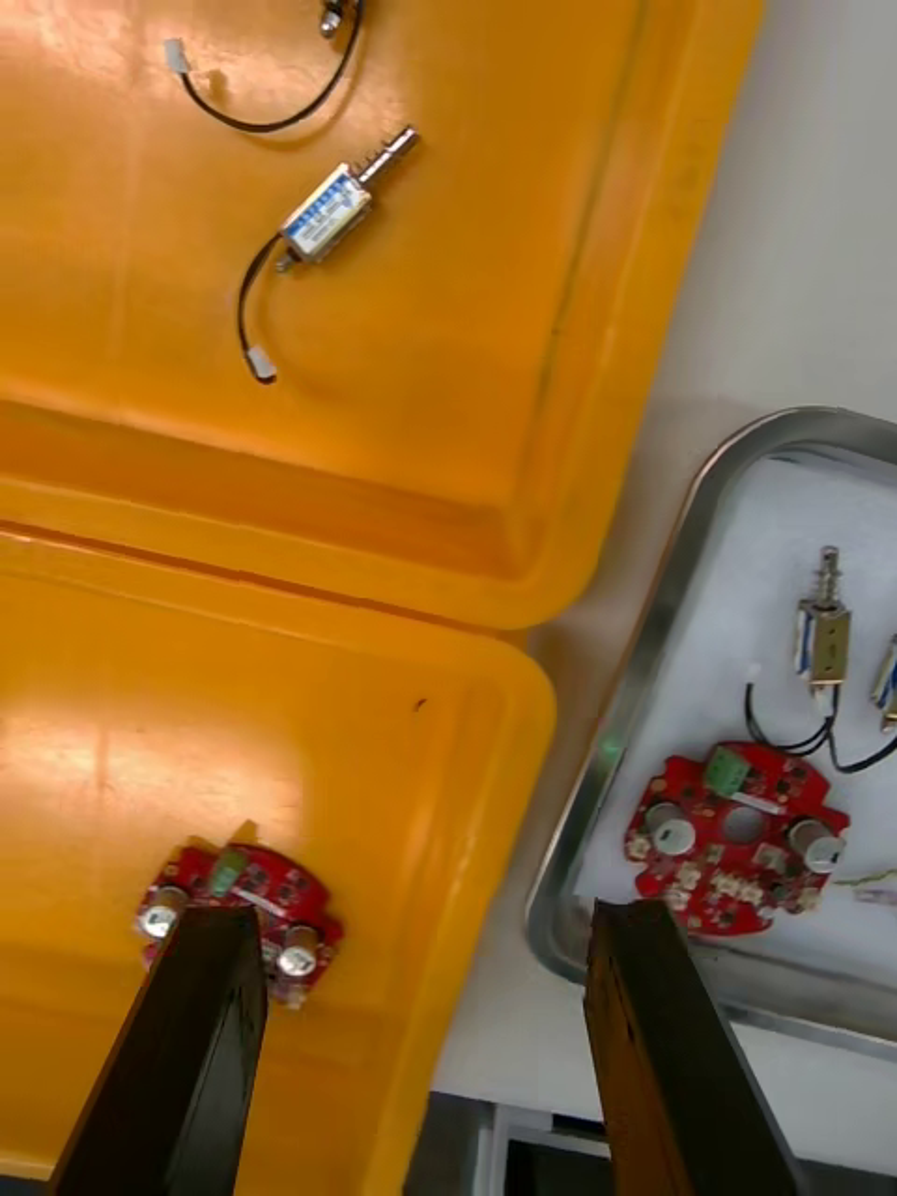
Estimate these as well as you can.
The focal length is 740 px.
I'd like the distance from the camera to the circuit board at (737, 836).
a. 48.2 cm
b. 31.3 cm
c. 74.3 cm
b
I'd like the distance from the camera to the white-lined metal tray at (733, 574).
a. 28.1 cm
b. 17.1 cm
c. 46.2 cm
a
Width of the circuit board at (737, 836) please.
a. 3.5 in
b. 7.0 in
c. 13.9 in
a
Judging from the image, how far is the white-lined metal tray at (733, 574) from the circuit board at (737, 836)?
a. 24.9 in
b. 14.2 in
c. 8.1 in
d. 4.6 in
d
